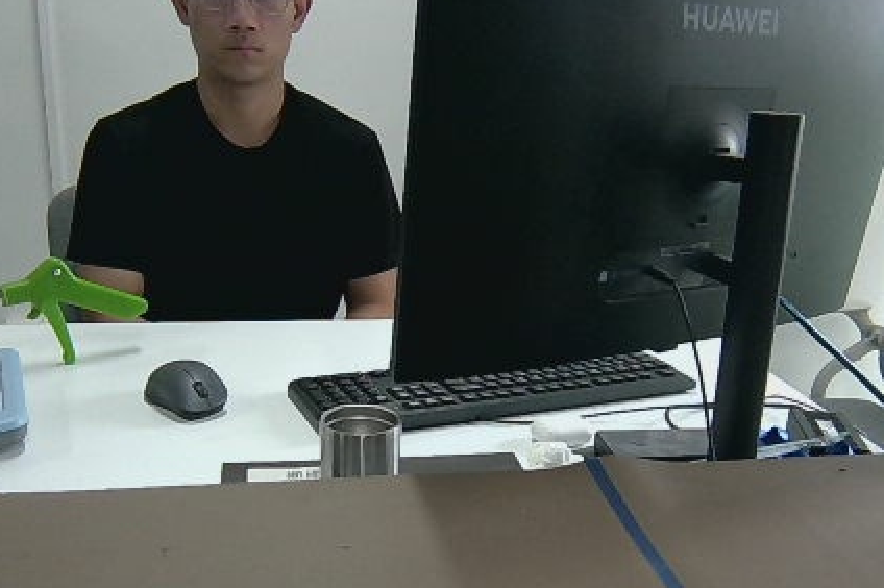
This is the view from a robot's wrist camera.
Is the black monitor's pixel column index in the image higher than the mouse's?
A: no
B: yes
=> B
Moving sideways, through which edge could the mouse leave the frame after the shorter trip: right or left?
A: left
B: right
=> A
If the photo were rotated 90 degrees clockwise, which would be further right: the black monitor or the mouse?
A: the mouse
B: the black monitor
=> B
Would the black monitor lead if the black monitor and the mouse got reeled in toward the camera together?
A: yes
B: no
=> A
Scanning the photo from top to bottom, which of the mouse or the black monitor would you reach last?
A: the black monitor
B: the mouse
=> B
Applying a synthetic depth-of-field filter focused right near the lens, which would lose more detail, the black monitor or the mouse?
A: the black monitor
B: the mouse
=> B
